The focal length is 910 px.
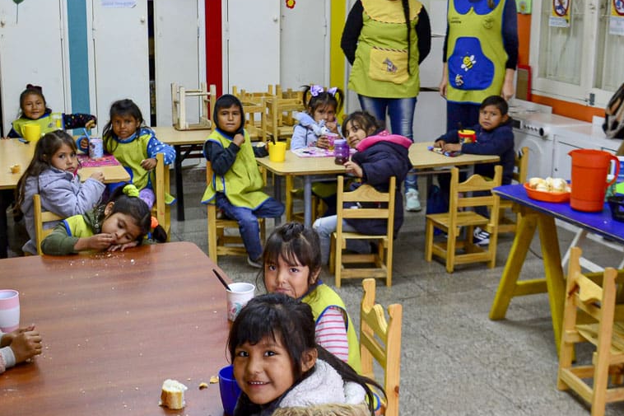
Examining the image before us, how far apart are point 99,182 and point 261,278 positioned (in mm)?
1360

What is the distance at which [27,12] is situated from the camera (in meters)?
7.77

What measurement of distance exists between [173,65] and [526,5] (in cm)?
315

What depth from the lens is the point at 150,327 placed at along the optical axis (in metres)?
2.97

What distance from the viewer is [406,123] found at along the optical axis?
289 inches

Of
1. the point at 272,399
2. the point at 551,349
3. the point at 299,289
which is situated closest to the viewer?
the point at 272,399

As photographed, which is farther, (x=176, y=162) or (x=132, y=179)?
(x=176, y=162)

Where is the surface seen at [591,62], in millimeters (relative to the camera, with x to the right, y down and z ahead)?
(2205, -1149, 7155)

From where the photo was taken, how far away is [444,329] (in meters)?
4.94

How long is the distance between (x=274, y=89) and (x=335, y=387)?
18.9ft

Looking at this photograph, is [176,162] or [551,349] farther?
[176,162]

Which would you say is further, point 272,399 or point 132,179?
point 132,179

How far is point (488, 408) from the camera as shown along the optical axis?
403 cm

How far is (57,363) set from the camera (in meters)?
2.70

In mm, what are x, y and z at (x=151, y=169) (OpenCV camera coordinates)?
(-1029, -248, 5922)

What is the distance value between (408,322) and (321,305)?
87.2 inches

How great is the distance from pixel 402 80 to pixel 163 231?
3.45 m

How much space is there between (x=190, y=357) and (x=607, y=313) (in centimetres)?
197

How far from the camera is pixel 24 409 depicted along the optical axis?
2401 mm

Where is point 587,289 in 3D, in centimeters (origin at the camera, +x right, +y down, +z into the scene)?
(124, 37, 405)

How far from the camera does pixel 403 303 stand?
535 cm

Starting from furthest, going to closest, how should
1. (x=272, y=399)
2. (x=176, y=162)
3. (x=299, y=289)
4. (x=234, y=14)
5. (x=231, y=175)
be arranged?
(x=234, y=14) → (x=176, y=162) → (x=231, y=175) → (x=299, y=289) → (x=272, y=399)

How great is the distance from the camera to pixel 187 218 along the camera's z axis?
23.6 feet
